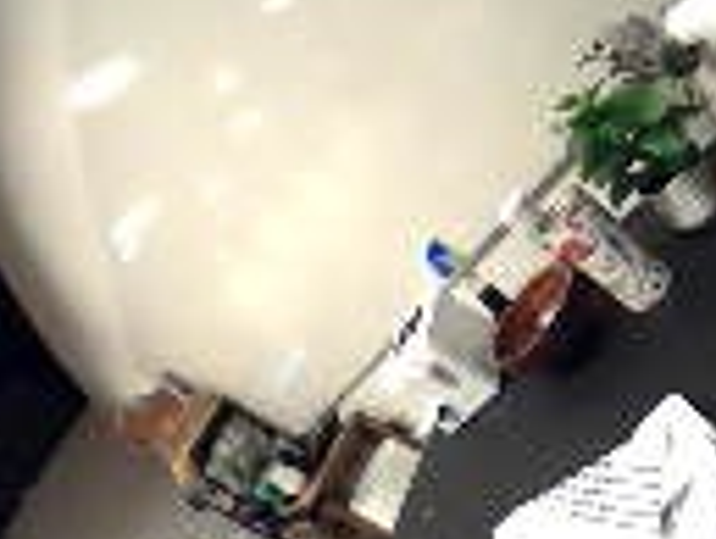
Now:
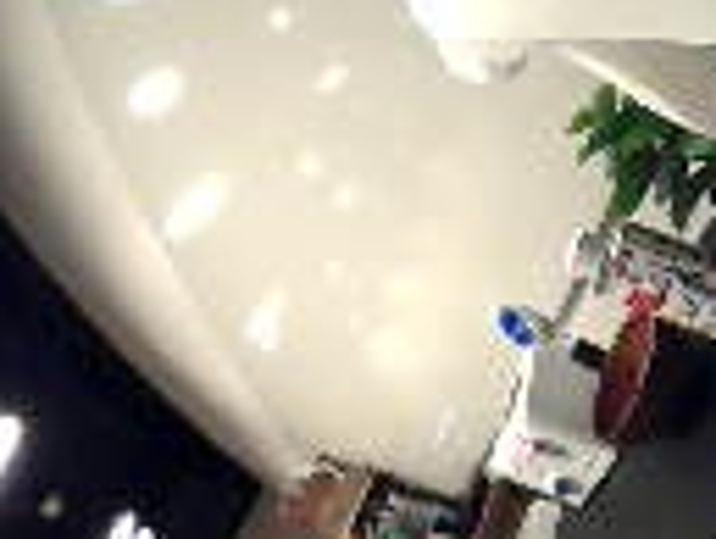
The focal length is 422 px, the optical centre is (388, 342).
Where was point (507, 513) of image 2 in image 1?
[354, 455]
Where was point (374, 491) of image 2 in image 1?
[219, 417]
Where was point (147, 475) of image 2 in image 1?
out of view
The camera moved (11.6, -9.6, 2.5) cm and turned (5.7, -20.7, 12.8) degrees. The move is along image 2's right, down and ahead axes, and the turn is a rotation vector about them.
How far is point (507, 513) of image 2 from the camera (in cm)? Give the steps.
Match in image 1: (354, 455)
Lens distortion: too large to triangulate
Estimated depth ~ 147.5 cm
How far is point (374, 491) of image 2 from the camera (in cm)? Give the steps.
Match in image 1: (219, 417)
Lens distortion: too large to triangulate
Estimated depth ~ 256.5 cm
